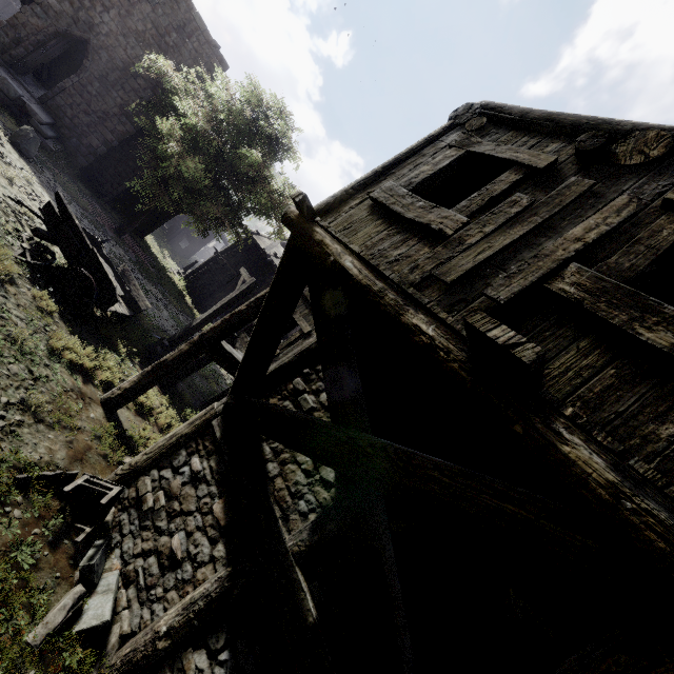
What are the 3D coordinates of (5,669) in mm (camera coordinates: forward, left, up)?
(3129, 3075, -3085)

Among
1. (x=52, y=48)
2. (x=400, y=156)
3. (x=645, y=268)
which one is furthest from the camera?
(x=52, y=48)

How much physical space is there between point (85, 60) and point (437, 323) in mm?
25023

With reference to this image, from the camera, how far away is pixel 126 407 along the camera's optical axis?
8094 mm

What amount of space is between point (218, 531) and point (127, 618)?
1.43 m

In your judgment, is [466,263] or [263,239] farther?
[263,239]

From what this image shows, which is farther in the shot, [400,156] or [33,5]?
[33,5]

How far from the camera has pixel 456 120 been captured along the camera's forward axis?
4496 mm

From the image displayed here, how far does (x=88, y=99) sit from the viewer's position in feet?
60.2

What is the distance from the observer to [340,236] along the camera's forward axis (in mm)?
3691

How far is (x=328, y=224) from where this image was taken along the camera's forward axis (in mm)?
3920

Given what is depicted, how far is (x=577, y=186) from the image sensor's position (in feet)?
10.1

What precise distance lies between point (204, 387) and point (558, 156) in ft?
48.1

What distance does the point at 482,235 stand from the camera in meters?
3.09

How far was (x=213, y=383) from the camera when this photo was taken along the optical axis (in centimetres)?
1612

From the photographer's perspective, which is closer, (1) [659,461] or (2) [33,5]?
(1) [659,461]

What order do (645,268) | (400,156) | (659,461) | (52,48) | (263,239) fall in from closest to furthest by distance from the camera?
(659,461), (645,268), (400,156), (52,48), (263,239)

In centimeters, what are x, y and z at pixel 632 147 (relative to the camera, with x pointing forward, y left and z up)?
(309, -271, 173)

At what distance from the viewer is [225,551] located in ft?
14.3

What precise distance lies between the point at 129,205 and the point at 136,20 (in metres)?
11.1

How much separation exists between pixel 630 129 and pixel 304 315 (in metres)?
8.16

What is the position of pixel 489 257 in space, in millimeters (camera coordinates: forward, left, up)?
(2902, -1311, 685)

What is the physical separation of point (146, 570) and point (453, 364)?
198 inches
